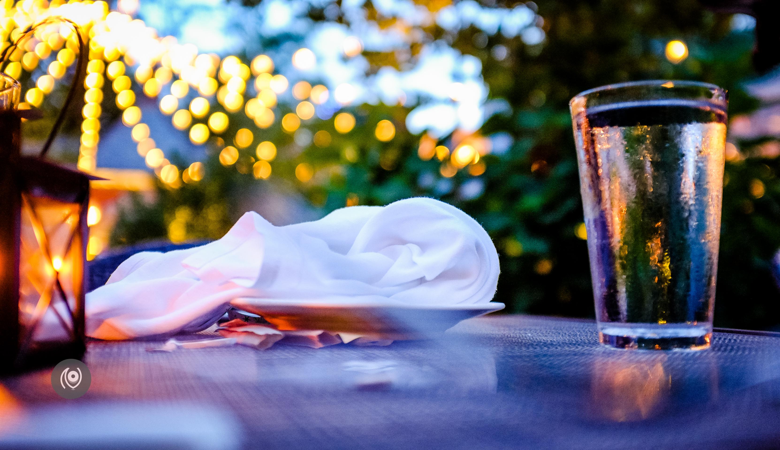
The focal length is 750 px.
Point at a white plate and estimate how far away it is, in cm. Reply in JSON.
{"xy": [363, 316], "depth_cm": 45.1}
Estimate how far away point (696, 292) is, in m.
0.43
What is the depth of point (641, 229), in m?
0.43
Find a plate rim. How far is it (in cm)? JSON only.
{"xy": [368, 304], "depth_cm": 43.9}
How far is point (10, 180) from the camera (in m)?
0.37
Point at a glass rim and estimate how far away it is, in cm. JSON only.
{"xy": [650, 84], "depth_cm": 43.4}
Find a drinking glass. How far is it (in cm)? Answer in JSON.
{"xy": [651, 209], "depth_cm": 43.2}
